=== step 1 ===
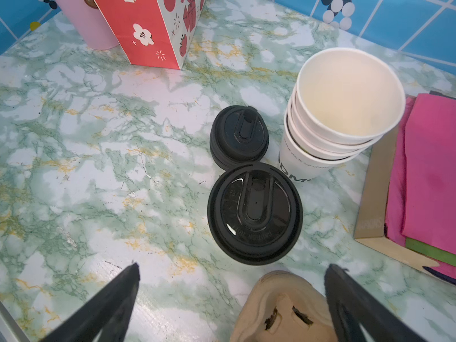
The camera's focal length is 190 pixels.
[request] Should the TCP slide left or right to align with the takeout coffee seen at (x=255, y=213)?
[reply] right
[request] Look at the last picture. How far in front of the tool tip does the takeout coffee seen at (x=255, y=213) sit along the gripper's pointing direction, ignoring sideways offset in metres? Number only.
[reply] 0.067
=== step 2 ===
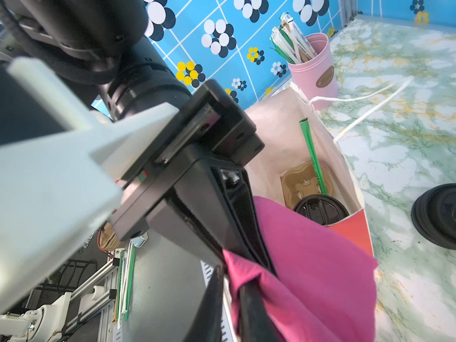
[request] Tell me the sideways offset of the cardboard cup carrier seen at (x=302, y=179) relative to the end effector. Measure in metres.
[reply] right: 0.184
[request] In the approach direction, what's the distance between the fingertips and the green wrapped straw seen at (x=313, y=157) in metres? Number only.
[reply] 0.259
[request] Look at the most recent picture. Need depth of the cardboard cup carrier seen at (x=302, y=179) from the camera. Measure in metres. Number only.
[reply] 0.475
